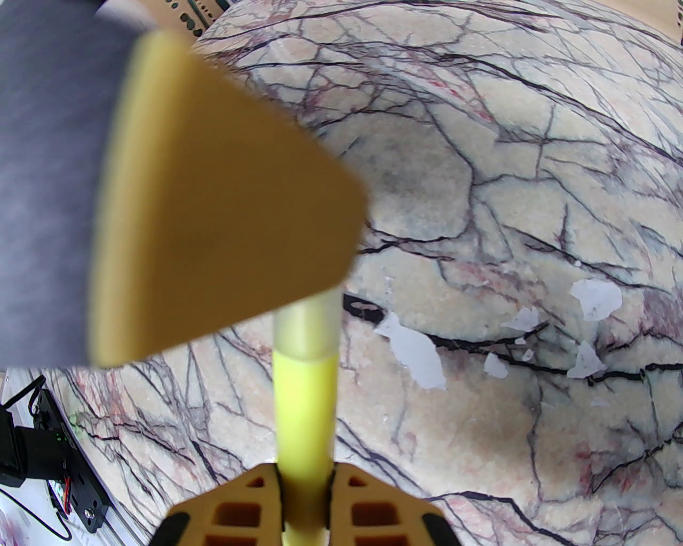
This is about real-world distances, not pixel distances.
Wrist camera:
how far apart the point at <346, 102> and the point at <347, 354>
approx. 8.0 inches
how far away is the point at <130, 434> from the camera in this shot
approx. 10.4 inches
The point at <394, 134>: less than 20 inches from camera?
yep
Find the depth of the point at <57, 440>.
approx. 11.3 inches
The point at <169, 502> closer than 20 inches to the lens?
yep
